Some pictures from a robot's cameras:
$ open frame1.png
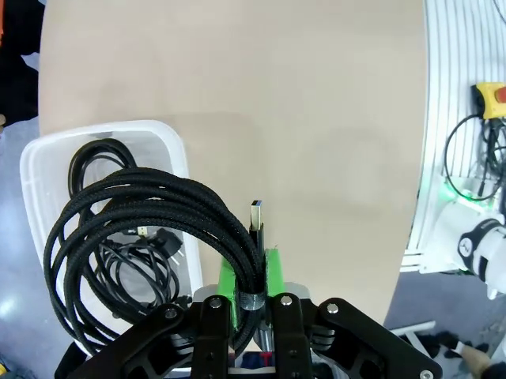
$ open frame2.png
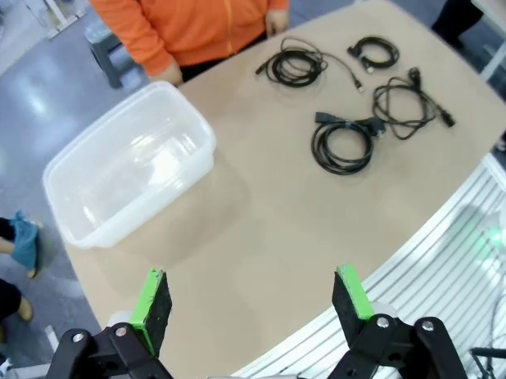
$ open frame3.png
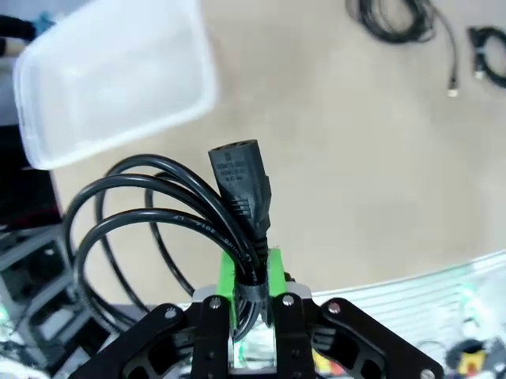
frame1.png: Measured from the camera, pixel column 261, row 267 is 5.5 in away.
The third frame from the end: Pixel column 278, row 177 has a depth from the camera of 15.3 in.
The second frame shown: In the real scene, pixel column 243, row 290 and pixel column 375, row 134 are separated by 16.5 in, point to point.
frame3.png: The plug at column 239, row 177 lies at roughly 5.1 in from the camera.
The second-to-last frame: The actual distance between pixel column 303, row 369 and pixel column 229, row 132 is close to 22.0 in.
